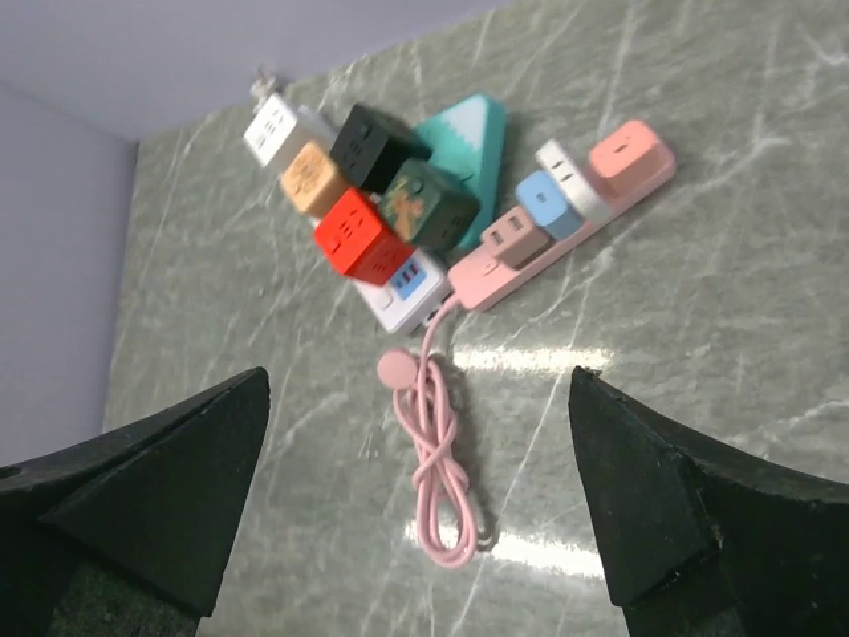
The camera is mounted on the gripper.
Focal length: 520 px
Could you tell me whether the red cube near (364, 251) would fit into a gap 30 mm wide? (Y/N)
N
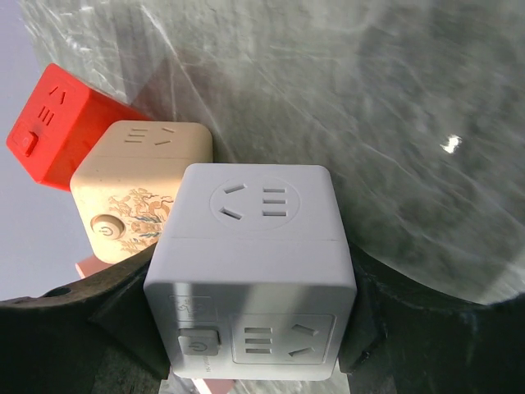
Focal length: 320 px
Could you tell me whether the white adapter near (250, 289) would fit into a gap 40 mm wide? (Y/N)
N
